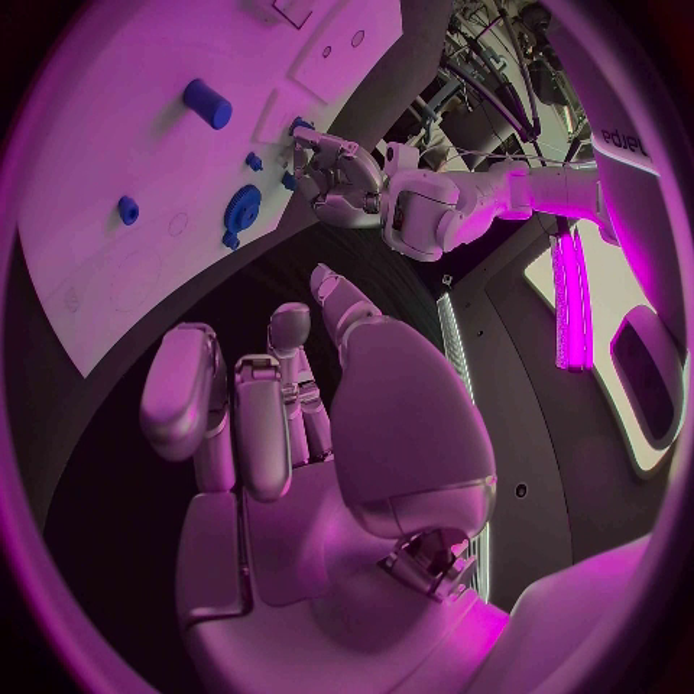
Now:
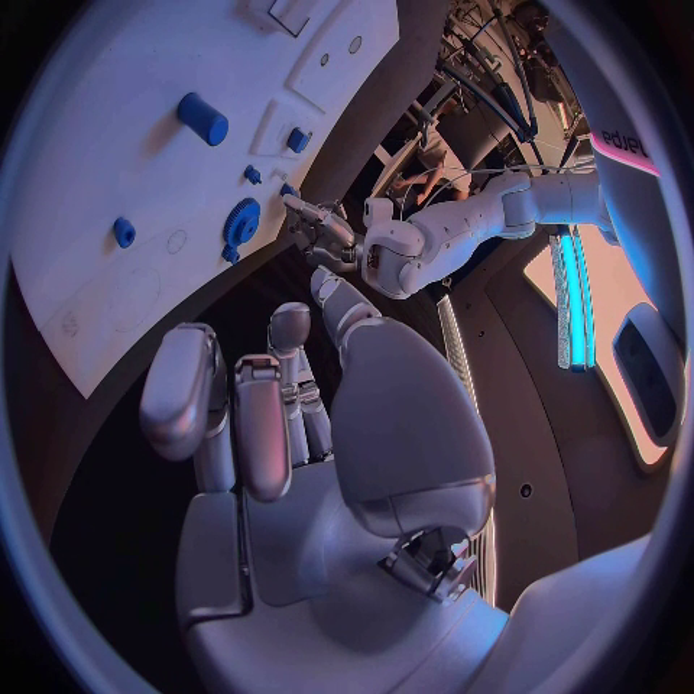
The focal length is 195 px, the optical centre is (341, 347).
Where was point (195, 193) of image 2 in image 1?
[198, 176]
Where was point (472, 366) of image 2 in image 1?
[470, 366]
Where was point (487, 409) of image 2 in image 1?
[485, 408]
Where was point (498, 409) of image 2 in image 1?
[495, 409]
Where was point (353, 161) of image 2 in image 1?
hidden
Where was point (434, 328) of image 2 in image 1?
[433, 327]
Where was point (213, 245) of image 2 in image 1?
[213, 230]
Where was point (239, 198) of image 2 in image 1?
[240, 185]
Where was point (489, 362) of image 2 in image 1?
[487, 361]
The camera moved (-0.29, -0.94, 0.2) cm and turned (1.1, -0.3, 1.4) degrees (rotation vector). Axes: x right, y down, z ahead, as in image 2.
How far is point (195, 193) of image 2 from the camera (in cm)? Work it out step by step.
Match in image 1: (198, 176)
Lens distortion: too large to triangulate
Depth ≈ 13.0 cm
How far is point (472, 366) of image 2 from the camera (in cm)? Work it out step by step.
Match in image 1: (470, 366)
Lens distortion: too large to triangulate
Depth ≈ 168.4 cm
